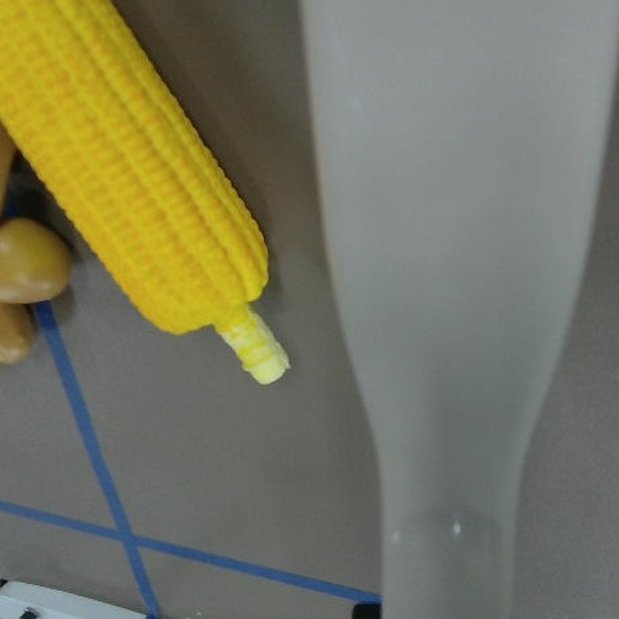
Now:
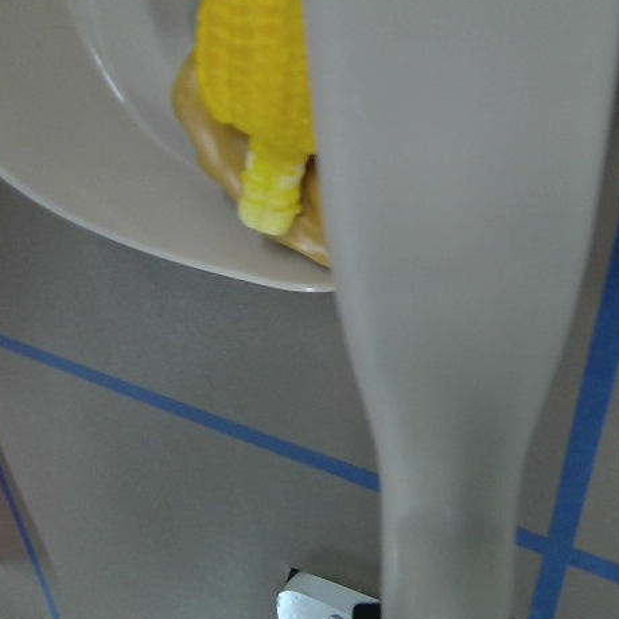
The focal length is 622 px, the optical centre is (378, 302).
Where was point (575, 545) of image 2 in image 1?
[131, 533]
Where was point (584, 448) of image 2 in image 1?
[103, 473]
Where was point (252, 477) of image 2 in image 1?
out of view
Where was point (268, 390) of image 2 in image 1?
out of view
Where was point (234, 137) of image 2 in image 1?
out of view
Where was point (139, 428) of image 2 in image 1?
out of view
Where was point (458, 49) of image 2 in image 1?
out of view
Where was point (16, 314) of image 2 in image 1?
out of view
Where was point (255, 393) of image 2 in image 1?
out of view
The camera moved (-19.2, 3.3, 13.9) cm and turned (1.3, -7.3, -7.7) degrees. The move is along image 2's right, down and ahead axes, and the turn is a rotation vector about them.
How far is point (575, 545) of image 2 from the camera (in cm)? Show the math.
In image 1: (131, 533)
Lens distortion: small
Corrected for the turn = (131, 533) rotated by (-1.3, 7.3, 7.7) degrees = (189, 510)
Disparity in x = 189 − 575 = -386 px
Pixels from centre = 189 − 378 = -189 px
Depth = (focal length × move right − pixels from centre × move ahead) ÷ disparity = (622 × (-19.2) − (-189) × 13.9) ÷ (-386) = (-11942.4 − (-2627.1)) ÷ (-386) = -9315.3 ÷ (-386) = 24.1 cm
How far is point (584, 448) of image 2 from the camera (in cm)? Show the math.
In image 1: (103, 473)
Lens distortion: small
Corrected for the turn = (103, 473) rotated by (-1.3, 7.3, 7.7) degrees = (172, 448)
Disparity in x = 172 − 584 = -412 px
Pixels from centre = 172 − 378 = -206 px
Depth = (focal length × move right − pixels from centre × move ahead) ÷ disparity = (622 × (-19.2) − (-206) × 13.9) ÷ (-412) = (-11942.4 − (-2863.4)) ÷ (-412) = -9079 ÷ (-412) = 22.0 cm
